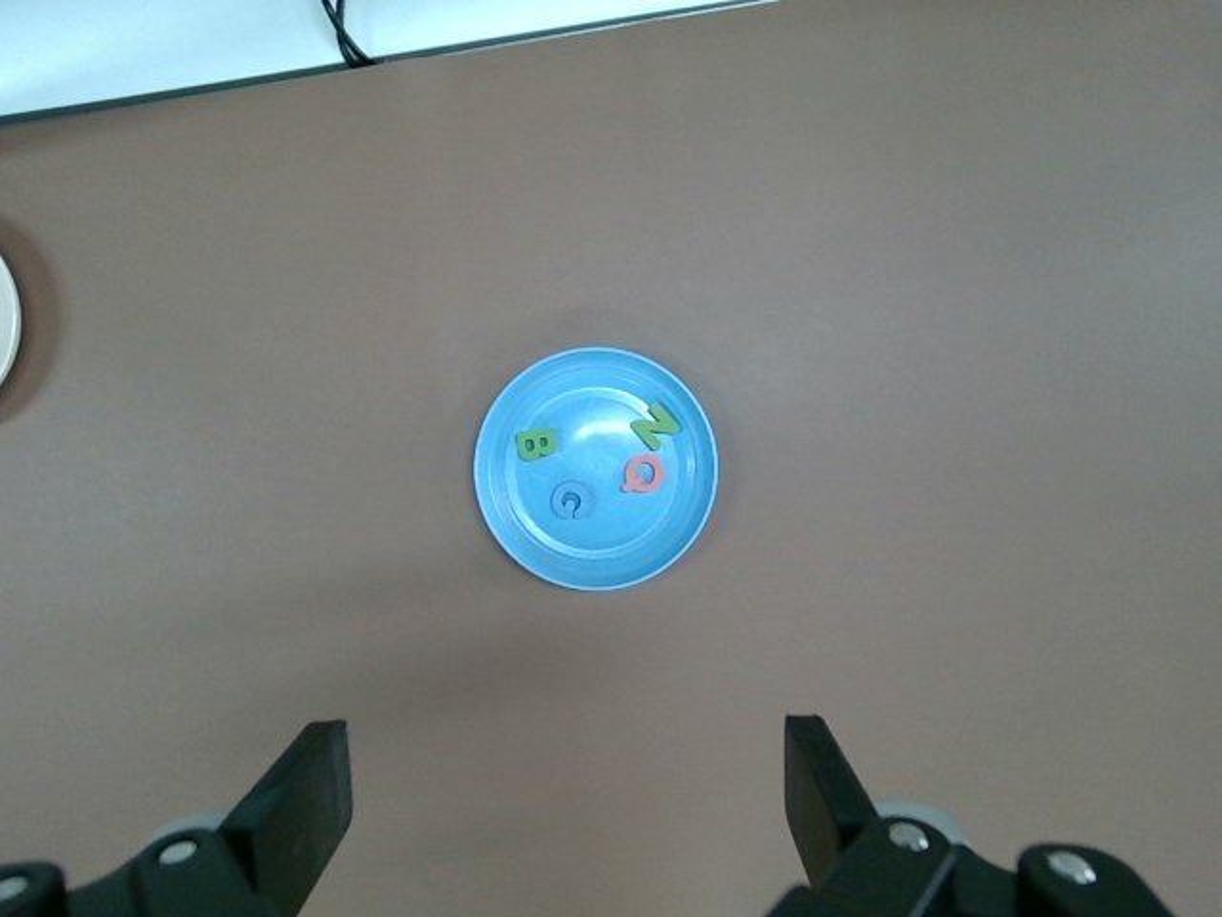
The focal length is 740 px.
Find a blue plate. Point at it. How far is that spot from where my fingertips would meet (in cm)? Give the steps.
Where the fingertips would meet: at (566, 730), depth ≈ 16.4 cm
Blue plate: at (573, 554), depth ≈ 61.5 cm
Forward = object depth - fingertip depth = 61.5 - 16.4 = 45.1 cm
Right of the fingertips ≈ -2.4 cm
Down from the fingertips ≈ 1.8 cm
Straight-line distance = sqrt(forward^2 + right^2 + down^2) = sqrt(45.1^2 + (-2.4)^2 + 1.8^2) = 45.2 cm
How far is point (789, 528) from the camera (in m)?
0.630
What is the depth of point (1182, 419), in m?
0.635
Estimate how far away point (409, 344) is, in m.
0.621
